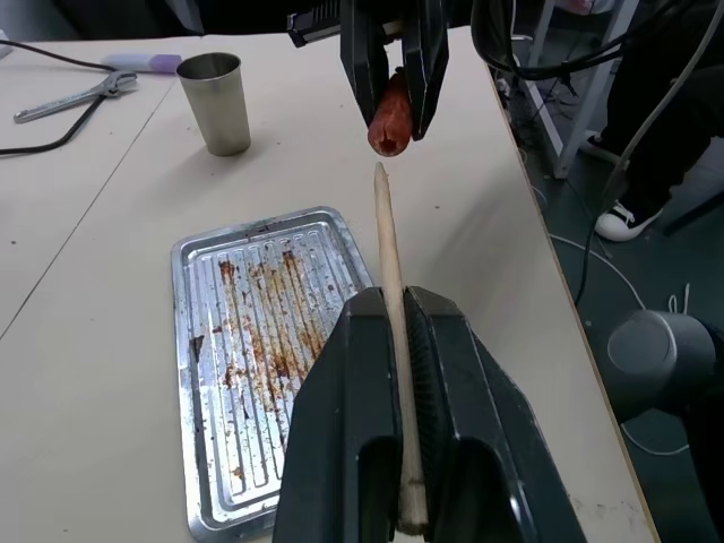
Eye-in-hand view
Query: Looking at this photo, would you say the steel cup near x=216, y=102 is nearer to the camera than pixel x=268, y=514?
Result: no
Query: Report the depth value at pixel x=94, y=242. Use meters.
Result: 0.374
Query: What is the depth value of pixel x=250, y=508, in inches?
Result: 8.8
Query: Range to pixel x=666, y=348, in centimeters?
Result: 39.2
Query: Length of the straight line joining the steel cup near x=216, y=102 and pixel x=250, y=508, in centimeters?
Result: 33.8
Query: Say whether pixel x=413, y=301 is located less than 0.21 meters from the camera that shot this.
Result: yes
